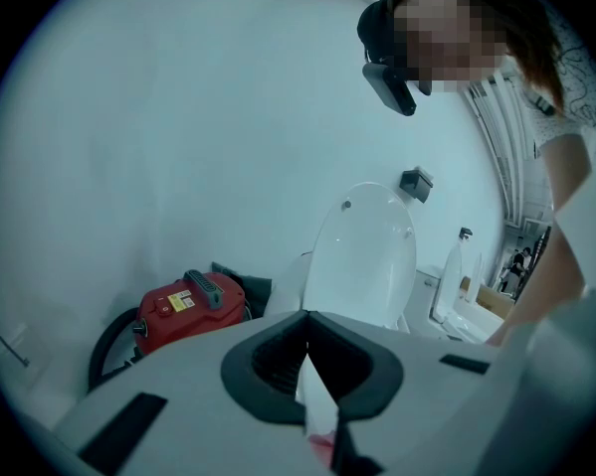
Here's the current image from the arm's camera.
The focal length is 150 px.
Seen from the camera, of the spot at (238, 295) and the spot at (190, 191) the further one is the spot at (190, 191).
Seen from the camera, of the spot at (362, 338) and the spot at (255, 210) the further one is the spot at (255, 210).
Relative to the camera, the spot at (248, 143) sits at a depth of 0.52 meters.
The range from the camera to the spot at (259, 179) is 0.57 meters.
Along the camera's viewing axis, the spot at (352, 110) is 0.56 meters out.
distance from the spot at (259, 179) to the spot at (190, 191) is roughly 0.28 meters
